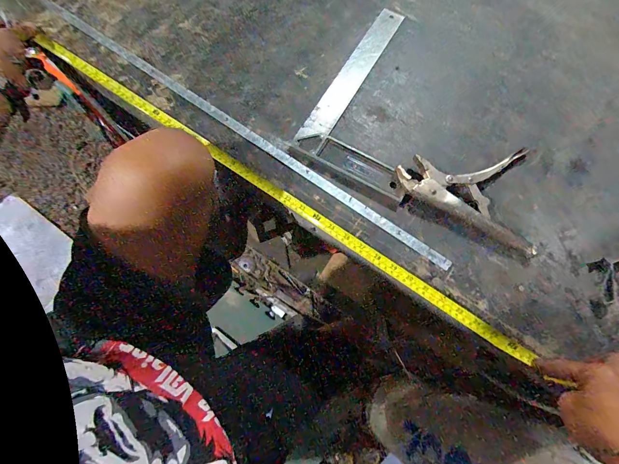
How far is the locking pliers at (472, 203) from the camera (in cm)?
45.0
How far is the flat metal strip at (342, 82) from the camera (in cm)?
51.7
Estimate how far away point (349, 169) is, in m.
0.45
